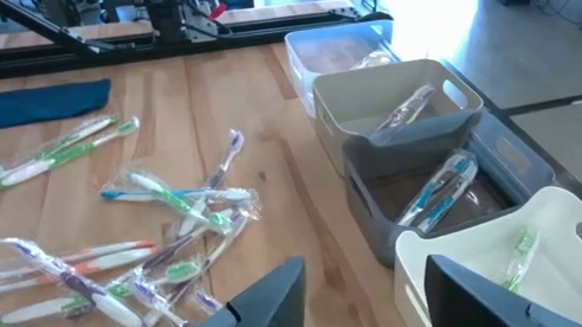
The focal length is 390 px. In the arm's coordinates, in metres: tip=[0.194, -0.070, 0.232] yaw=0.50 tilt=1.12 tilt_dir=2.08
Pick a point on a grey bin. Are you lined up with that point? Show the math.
Grey bin: pixel (390, 170)
Where the gripper would land, going straight down: below the picture
Gap right in the picture ~ 0.054 m
Gap up in the picture ~ 0.309 m
Picture right, in the arm's axes = (cos(yaw), sin(yaw)) = (cos(0.50), sin(0.50)) = (0.878, 0.479)
Picture up, in the arm's axes = (-sin(yaw), cos(yaw)) = (-0.479, 0.878)
Move = gap right * picture right + gap up * picture up = 0.054 * (0.878, 0.479) + 0.309 * (-0.479, 0.878) = (-0.101, 0.297) m
New position = tip + move = (0.194, -0.070) + (-0.101, 0.297) = (0.093, 0.227) m
Length of the move = sqrt((-0.101)**2 + 0.297**2) = 0.314 m
Lined up (within 0.02 m)? 0.314 >= 0.02, so no
